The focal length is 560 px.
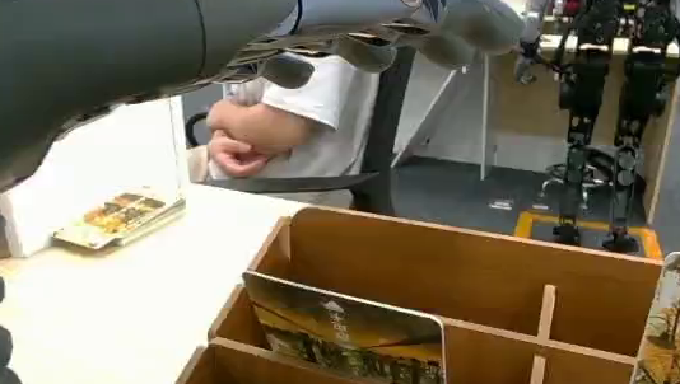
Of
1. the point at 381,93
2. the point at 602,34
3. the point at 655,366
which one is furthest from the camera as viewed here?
the point at 602,34

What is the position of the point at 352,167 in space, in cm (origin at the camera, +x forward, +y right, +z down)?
(87.3, 2.0, -3.9)

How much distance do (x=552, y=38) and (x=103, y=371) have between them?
6.757 feet

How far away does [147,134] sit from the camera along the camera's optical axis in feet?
1.856

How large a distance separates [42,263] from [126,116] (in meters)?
0.159

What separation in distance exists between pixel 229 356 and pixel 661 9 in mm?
2090

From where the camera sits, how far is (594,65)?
1916 mm

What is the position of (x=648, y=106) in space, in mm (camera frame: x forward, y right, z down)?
(1961, 1127, -314)

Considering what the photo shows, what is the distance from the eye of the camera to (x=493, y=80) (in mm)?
2723

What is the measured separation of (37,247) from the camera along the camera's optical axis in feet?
1.553

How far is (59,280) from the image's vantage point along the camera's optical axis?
17.09 inches

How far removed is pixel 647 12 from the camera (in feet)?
6.003

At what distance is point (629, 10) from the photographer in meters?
1.862

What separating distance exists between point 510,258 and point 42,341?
31.7 cm

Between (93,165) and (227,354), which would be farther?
(93,165)

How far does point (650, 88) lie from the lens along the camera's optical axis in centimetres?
190.1

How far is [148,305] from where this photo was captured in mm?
406

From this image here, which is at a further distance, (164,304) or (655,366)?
(164,304)

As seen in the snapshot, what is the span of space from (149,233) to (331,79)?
1.224ft

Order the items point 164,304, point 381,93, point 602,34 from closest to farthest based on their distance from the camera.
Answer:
point 164,304 < point 381,93 < point 602,34

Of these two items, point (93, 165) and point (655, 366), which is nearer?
point (655, 366)

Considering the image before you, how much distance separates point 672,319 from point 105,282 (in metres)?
0.395

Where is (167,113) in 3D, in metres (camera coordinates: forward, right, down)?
(0.586, -0.179, -0.082)
